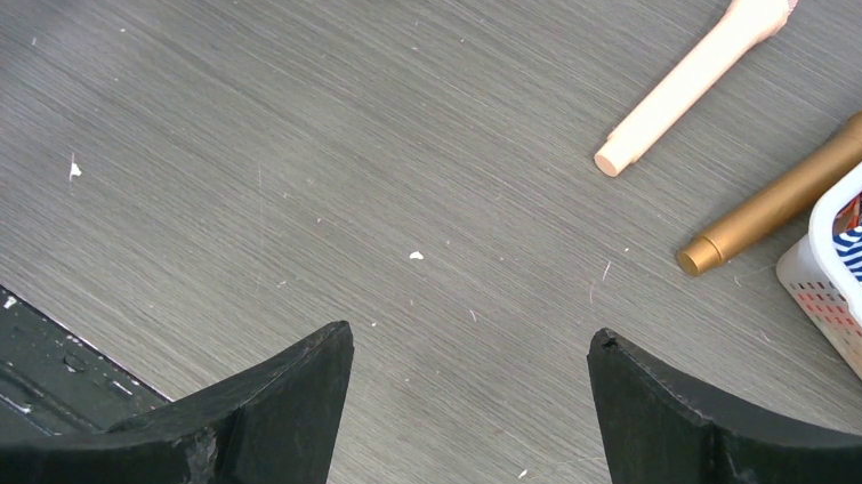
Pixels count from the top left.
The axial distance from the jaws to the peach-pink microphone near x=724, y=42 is 32.8 cm.
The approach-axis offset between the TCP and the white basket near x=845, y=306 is 11.4 cm.
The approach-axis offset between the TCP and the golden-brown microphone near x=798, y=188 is 22.1 cm.
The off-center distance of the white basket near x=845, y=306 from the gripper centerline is 25.1 cm right.
